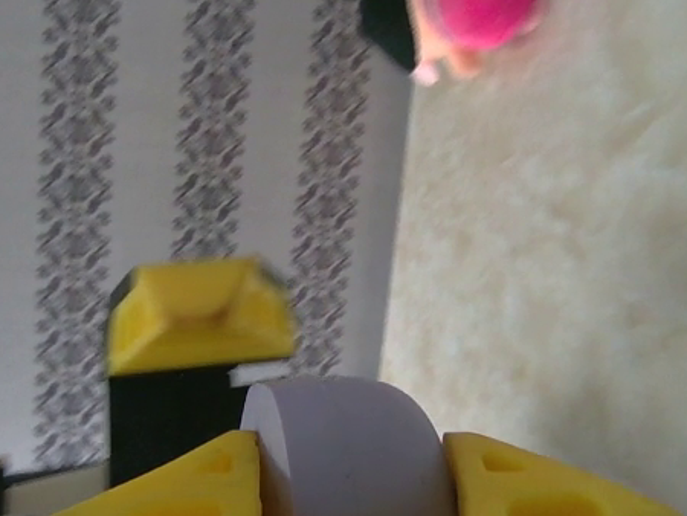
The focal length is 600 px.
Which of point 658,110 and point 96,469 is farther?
point 658,110

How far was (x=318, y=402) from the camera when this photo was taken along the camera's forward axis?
83 millimetres

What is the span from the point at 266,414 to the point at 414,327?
20.17 inches

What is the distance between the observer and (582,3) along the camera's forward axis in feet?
1.159

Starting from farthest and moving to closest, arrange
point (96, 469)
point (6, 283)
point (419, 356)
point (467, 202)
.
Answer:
point (6, 283) > point (419, 356) > point (467, 202) > point (96, 469)

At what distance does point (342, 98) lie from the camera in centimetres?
66.6

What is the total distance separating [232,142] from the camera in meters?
0.649

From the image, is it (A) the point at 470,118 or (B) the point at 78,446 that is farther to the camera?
(B) the point at 78,446

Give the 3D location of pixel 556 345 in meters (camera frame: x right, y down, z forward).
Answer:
(0.131, 0.054, 0.367)

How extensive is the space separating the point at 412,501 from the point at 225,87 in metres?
0.616

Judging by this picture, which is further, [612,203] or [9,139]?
[9,139]

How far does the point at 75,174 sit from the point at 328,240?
0.925 ft

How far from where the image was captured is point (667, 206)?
28.4 cm

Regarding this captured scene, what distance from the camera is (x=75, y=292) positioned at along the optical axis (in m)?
0.642

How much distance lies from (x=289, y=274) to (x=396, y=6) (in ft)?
1.090

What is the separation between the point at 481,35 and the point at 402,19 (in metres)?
0.087

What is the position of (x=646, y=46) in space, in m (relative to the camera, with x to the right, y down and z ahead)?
(0.156, -0.109, 0.300)

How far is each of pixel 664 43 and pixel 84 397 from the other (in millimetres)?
641

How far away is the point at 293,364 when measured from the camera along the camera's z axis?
71.6 centimetres

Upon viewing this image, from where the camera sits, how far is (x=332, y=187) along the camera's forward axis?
26.92 inches

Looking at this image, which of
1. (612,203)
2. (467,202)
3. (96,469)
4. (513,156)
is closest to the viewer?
(96,469)

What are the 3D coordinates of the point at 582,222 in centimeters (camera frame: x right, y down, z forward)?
(13.9, -2.1, 34.6)

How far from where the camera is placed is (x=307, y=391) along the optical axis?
8.5 centimetres
